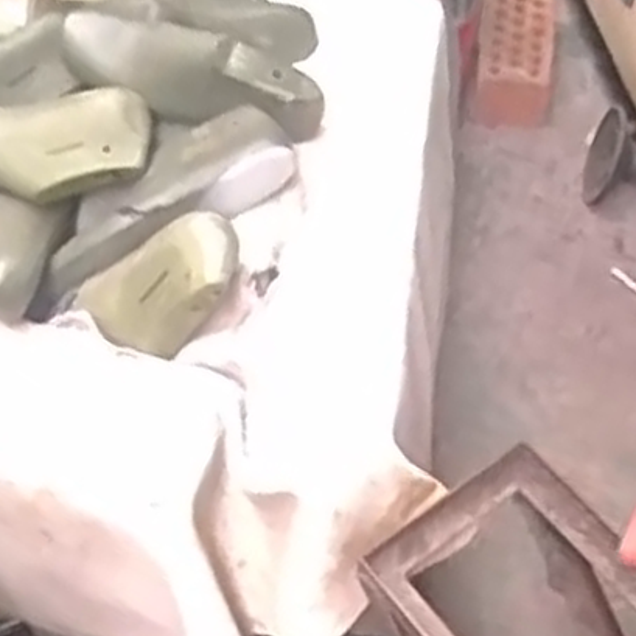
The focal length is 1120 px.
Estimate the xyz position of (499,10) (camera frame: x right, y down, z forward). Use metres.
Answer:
(0.267, -0.451, 1.646)

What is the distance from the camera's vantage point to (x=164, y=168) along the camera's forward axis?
102.9 centimetres

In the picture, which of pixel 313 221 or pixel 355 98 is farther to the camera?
pixel 355 98

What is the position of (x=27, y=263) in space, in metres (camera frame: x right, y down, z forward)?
(-0.256, -0.048, 1.002)

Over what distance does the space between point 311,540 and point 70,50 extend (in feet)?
1.738

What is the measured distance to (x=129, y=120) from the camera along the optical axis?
104.2cm

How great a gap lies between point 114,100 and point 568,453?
0.651 meters

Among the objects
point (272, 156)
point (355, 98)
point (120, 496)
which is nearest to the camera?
point (120, 496)

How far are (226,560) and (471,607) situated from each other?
12.29 inches

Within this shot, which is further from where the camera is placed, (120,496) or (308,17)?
(308,17)

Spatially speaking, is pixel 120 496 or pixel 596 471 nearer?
pixel 120 496

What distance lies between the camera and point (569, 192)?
1.562 metres

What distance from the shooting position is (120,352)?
3.169ft

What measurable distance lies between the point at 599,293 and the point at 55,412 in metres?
0.772

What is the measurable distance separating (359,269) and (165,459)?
10.02 inches

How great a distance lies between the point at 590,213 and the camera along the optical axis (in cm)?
152.4

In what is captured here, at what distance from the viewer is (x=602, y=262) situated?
4.845ft

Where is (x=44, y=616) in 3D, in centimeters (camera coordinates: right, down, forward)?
(-27.1, 29.7, 111.8)

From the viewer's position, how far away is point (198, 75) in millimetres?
1052

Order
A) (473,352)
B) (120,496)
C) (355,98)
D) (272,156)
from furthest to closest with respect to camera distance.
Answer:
(473,352) → (355,98) → (272,156) → (120,496)

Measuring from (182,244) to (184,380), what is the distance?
0.382ft

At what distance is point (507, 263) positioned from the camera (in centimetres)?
147.7

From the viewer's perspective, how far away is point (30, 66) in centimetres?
110.3
